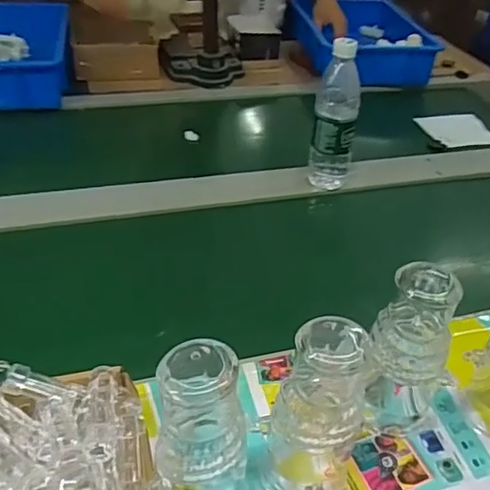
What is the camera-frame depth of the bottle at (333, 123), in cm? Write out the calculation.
Edge pixels: (344, 37), (328, 190)
Actual size across the line of sight ~ 23.0 cm
Size in pixels = sqrt((344 - 328)**2 + (190 - 37)**2) = 154 px
Focal length ~ 560 px
Depth = focal length * actual size / size in pixels = 560 * 23.0 / 154 = 83.6 cm
